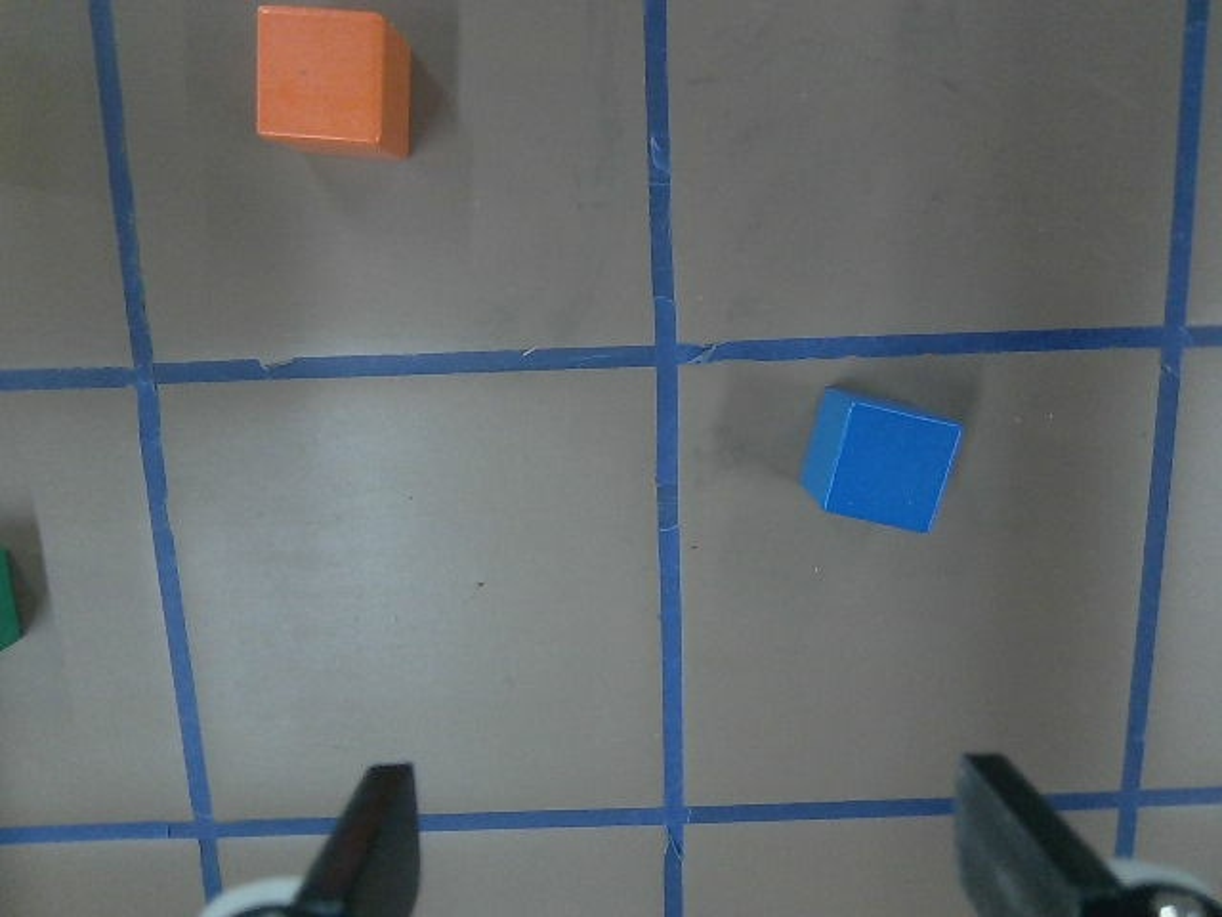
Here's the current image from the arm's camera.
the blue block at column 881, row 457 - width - 2.5 inches
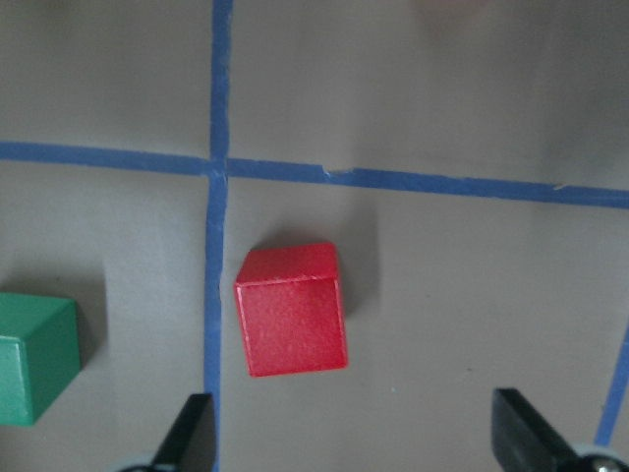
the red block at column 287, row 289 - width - 1.9 inches
